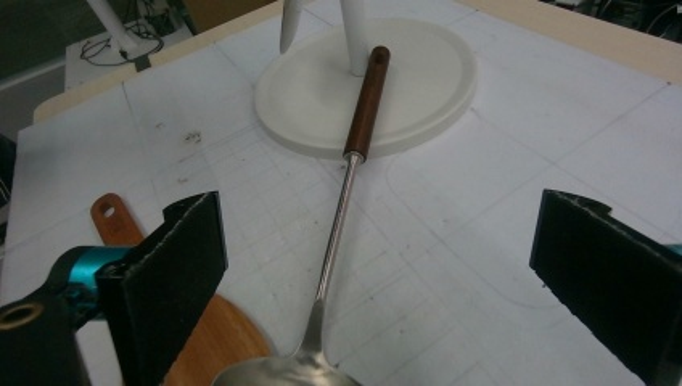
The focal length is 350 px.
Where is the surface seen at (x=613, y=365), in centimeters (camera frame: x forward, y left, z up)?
(16.0, -12.6, -8.0)

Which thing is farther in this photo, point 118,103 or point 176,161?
point 118,103

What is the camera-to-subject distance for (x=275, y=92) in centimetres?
33.4

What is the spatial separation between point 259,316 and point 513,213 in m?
0.168

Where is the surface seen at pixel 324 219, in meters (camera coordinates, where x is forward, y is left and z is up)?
(0.242, 0.012, -0.019)

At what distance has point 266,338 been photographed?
19.6 centimetres

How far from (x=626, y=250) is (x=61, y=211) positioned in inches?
14.72

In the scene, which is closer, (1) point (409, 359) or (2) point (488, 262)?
(1) point (409, 359)

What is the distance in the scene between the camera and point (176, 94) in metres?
0.388

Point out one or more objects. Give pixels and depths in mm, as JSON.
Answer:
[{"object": "shaft", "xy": [335, 234], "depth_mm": 212}]

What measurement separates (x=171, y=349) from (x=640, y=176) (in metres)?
0.275

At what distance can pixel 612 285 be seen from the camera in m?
0.072

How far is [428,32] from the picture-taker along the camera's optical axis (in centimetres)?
35.2

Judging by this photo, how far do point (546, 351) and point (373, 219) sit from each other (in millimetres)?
118

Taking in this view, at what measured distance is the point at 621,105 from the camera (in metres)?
0.262

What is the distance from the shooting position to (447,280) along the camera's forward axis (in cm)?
19.9

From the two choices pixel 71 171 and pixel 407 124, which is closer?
pixel 407 124

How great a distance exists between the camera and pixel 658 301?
0.206 ft
